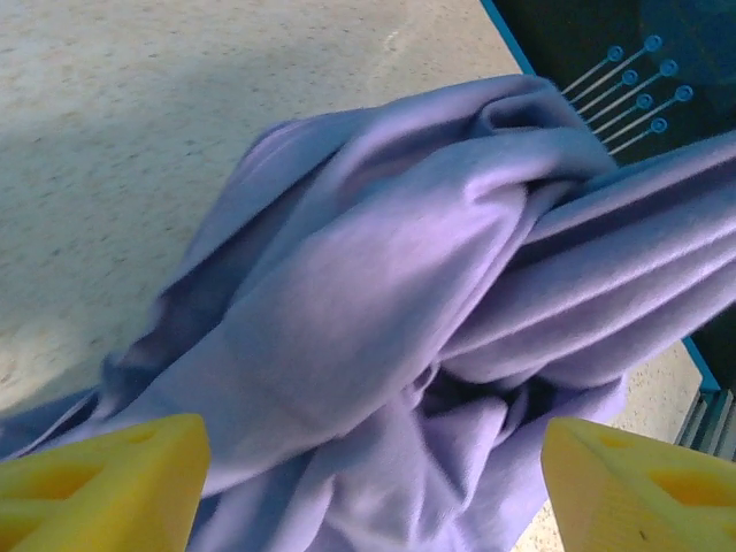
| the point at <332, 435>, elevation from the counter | 14 cm |
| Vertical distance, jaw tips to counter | 18 cm |
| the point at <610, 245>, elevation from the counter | 21 cm |
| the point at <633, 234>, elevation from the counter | 21 cm |
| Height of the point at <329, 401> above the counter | 15 cm |
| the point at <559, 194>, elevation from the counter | 20 cm |
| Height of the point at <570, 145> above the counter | 21 cm |
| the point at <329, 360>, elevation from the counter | 15 cm |
